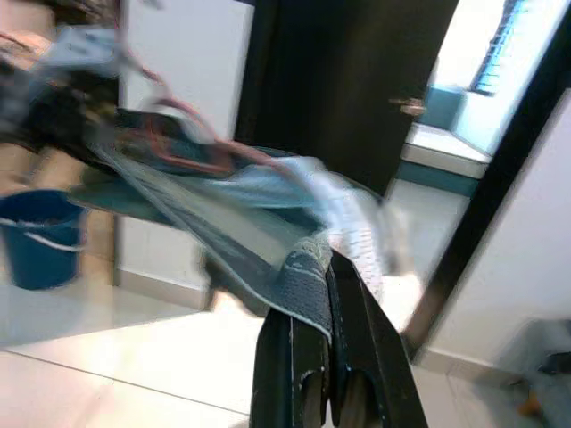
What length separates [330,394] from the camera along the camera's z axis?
7.0 cm

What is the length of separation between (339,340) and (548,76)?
1.115 meters

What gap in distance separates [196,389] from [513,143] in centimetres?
110.8

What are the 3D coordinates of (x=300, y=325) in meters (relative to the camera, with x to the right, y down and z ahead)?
(0.003, 0.023, 0.071)

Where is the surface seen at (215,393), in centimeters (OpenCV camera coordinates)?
(-19.8, 51.7, 100.3)

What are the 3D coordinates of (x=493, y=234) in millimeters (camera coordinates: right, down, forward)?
(579, 68, 996)

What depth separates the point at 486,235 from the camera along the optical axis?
101.0 cm

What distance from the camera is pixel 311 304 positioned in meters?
0.074

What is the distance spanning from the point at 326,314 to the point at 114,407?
109.1 centimetres

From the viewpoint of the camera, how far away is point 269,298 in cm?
8.2

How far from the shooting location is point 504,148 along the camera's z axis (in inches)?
39.14

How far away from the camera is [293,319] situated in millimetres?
73

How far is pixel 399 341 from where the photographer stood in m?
0.071

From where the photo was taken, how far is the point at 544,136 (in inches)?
35.66

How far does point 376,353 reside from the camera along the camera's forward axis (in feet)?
0.214

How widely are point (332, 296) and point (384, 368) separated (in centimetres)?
1.7
